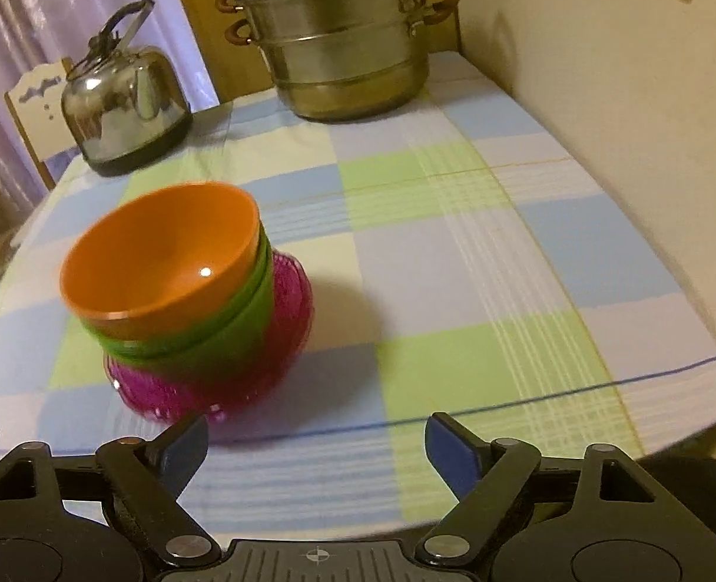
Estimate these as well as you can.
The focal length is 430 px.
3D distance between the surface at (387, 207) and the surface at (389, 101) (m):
0.239
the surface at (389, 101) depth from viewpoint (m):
0.620
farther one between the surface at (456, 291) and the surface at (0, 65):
surface at (0, 65)
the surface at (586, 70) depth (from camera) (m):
0.411
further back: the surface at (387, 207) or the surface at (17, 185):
surface at (17, 185)
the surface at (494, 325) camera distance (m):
0.351
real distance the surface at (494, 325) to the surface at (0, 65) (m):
2.067
